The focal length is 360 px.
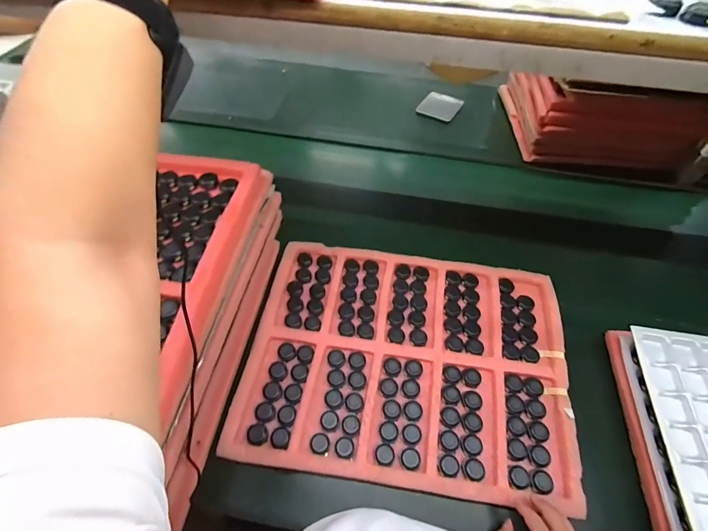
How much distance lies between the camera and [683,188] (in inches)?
34.12

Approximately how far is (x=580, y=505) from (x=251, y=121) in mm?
1039

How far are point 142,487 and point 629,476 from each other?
2.083 feet

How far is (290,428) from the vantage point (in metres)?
0.529

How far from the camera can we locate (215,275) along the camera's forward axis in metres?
0.470

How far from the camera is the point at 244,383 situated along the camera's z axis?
56.3 centimetres

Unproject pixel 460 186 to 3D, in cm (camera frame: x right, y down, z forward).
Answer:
(29.0, -21.4, 96.5)

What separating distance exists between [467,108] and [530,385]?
0.860 metres

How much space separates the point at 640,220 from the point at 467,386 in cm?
71.7

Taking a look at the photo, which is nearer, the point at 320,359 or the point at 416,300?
the point at 320,359

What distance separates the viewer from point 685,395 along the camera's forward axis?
1.631 feet

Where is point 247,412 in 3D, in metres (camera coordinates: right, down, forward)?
(-0.160, 0.219, 0.540)

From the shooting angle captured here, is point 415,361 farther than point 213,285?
Yes

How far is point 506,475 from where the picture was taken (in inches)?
19.31

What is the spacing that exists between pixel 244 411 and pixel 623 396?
1.910ft

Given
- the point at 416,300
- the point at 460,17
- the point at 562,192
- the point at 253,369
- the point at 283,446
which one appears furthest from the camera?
the point at 562,192

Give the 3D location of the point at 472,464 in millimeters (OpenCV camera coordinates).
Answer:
(165, 276, 501)

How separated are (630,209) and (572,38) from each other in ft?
2.464

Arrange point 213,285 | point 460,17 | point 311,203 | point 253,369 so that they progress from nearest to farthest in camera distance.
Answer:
point 460,17 → point 213,285 → point 253,369 → point 311,203

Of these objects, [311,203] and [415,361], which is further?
[311,203]

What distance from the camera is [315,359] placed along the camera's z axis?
0.584 meters

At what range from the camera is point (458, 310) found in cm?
63.1

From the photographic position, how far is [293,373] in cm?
57.1
